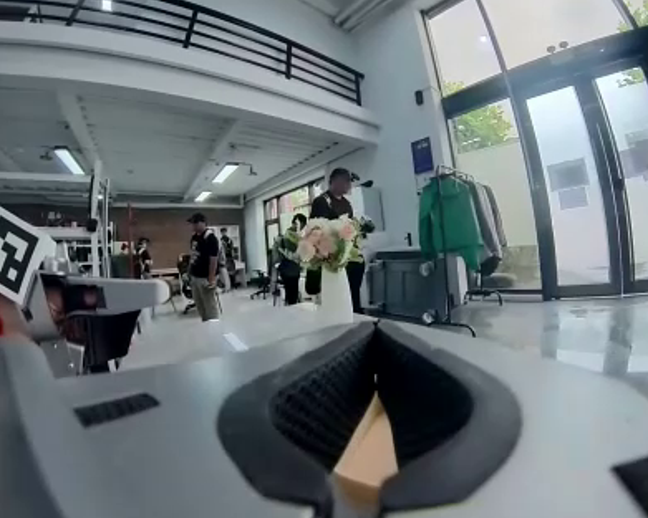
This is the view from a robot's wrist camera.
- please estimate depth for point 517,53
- 1649 mm
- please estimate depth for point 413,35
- 2409 mm
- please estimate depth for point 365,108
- 3306 mm
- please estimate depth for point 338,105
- 2756 mm
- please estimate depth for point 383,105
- 3029 mm
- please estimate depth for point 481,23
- 1844 mm
